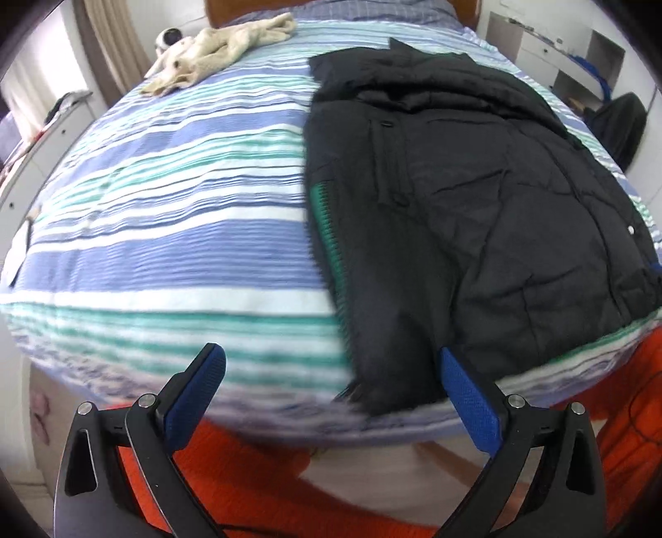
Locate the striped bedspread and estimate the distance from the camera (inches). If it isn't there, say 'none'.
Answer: [165, 231], 7.2 inches
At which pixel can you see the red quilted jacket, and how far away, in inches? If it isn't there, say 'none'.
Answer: none
